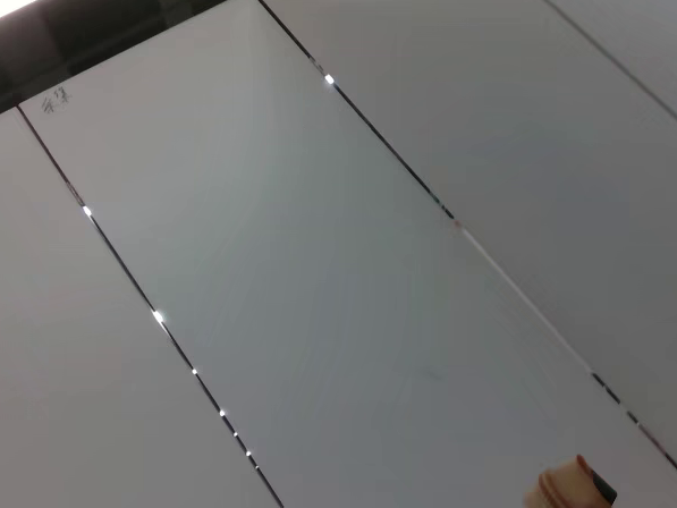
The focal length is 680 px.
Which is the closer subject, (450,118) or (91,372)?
(91,372)

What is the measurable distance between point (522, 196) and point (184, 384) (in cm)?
50.2

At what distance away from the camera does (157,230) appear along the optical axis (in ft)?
3.085

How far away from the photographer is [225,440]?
2.719 ft

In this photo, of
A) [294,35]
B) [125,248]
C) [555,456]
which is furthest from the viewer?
[294,35]

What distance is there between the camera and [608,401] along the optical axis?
2.801 ft

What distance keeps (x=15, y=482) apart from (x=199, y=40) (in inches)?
26.50

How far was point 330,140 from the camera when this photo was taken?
1005 millimetres

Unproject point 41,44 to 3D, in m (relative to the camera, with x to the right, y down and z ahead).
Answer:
(-0.752, -0.530, 1.769)

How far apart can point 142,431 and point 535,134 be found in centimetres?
63.0

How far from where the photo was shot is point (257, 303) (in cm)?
90.1

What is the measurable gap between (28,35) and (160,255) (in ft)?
3.609

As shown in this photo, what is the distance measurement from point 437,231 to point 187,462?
1.435 ft

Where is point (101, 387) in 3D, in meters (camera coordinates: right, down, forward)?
(-0.290, 0.163, 0.849)

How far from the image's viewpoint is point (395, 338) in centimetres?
88.3

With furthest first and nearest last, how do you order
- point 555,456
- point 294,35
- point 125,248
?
1. point 294,35
2. point 125,248
3. point 555,456

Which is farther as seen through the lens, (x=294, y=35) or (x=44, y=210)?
(x=294, y=35)

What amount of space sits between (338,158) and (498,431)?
0.434 m

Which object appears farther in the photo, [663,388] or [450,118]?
[450,118]

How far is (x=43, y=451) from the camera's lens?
2.678ft

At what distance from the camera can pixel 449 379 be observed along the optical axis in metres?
0.863

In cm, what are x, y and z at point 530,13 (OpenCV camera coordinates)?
(25.1, -31.5, 90.5)

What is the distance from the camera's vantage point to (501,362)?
2.860 feet
